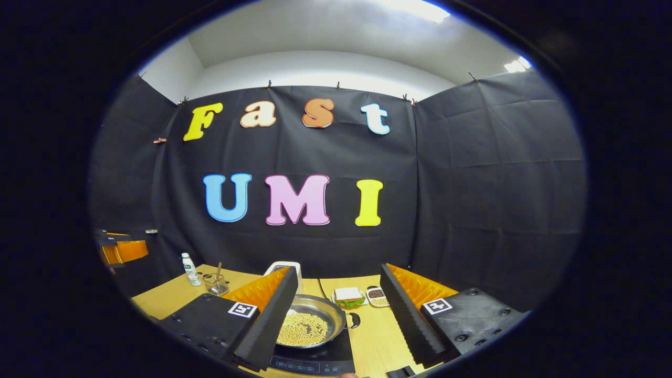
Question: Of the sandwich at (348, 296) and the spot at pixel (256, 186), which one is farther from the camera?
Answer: Of the two, the spot at pixel (256, 186) and the sandwich at (348, 296), the farther is the spot at pixel (256, 186).

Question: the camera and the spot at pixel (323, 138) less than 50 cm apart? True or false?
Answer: False.

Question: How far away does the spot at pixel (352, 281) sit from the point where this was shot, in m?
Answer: The depth of the spot at pixel (352, 281) is 0.748 m.

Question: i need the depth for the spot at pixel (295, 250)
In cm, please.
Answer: The range from the camera to the spot at pixel (295, 250) is 90.4 cm.

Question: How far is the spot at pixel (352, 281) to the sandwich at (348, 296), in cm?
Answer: A string stretched from the spot at pixel (352, 281) to the sandwich at (348, 296) would measure 21.8 cm.

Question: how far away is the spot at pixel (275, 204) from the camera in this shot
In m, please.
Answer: The camera is separated from the spot at pixel (275, 204) by 0.900 m.

